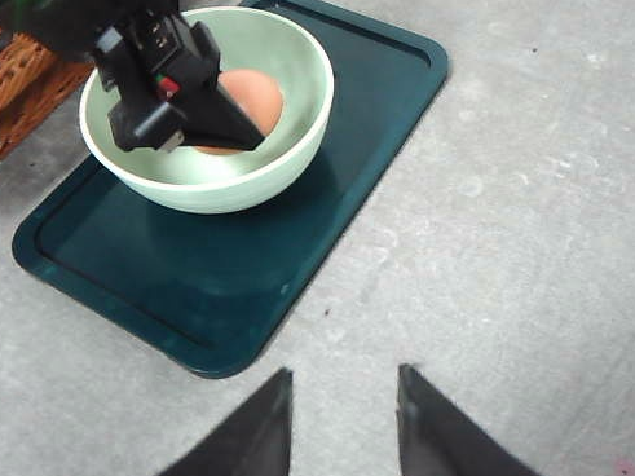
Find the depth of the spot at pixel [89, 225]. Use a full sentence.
The camera sees the spot at pixel [89, 225] at a depth of 34.7 cm.
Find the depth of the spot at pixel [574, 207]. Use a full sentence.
The camera sees the spot at pixel [574, 207] at a depth of 33.4 cm.
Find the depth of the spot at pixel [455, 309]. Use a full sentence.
The camera sees the spot at pixel [455, 309] at a depth of 30.7 cm.
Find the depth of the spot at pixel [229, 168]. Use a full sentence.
The camera sees the spot at pixel [229, 168] at a depth of 35.7 cm.
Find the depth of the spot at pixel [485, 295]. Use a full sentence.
The camera sees the spot at pixel [485, 295] at a depth of 31.0 cm.
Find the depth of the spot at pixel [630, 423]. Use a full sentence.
The camera sees the spot at pixel [630, 423] at a depth of 27.1 cm.
